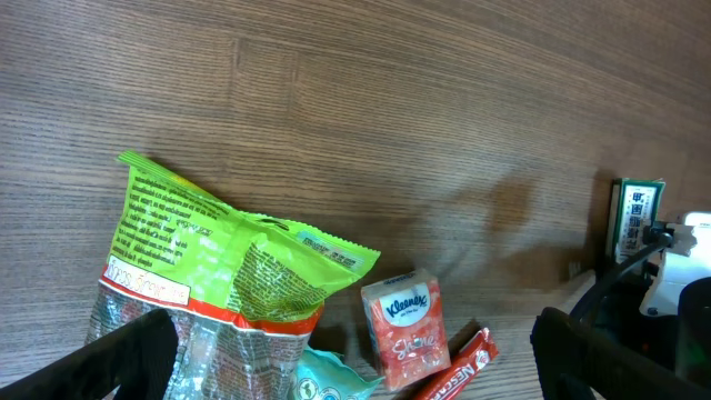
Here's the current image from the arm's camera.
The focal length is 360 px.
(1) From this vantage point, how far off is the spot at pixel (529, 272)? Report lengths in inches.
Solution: 12.8 in.
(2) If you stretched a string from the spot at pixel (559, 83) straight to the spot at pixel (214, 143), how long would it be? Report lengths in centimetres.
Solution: 28.8 cm.
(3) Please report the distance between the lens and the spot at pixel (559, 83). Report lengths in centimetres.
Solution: 31.3 cm.
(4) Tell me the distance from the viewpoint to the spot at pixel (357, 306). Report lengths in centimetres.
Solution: 26.4 cm.
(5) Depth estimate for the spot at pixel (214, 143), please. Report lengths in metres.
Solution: 0.216 m.
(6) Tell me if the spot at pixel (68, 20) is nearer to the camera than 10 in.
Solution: Yep.
